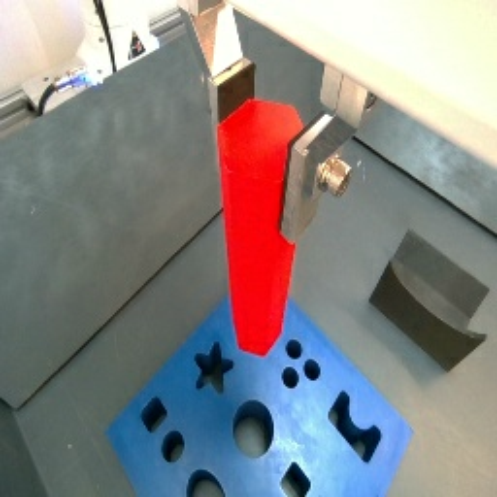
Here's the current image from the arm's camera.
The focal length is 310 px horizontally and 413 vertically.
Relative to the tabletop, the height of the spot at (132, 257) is 4 cm.
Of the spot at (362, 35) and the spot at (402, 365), the spot at (402, 365) is lower.
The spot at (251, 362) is 5 cm above the tabletop.
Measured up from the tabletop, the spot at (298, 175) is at 30 cm.
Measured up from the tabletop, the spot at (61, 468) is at 0 cm.
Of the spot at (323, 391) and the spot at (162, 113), the spot at (162, 113) is higher.
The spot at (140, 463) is 5 cm above the tabletop.
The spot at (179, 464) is 5 cm above the tabletop.
